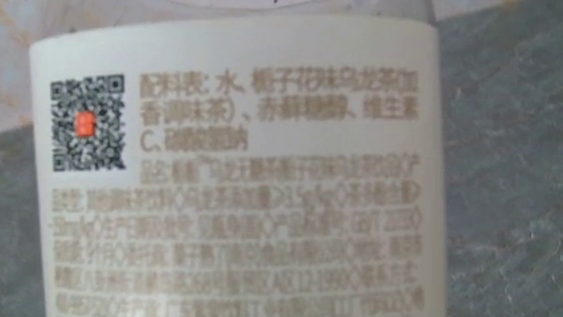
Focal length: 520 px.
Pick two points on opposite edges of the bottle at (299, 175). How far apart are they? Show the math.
Physical span ≈ 4.4 cm
Edge pixels: (37, 175), (442, 175)
Span in pixels = 442 − 37 = 405 px
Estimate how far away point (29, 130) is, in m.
0.556
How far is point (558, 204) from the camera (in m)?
0.324
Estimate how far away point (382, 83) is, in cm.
5.1
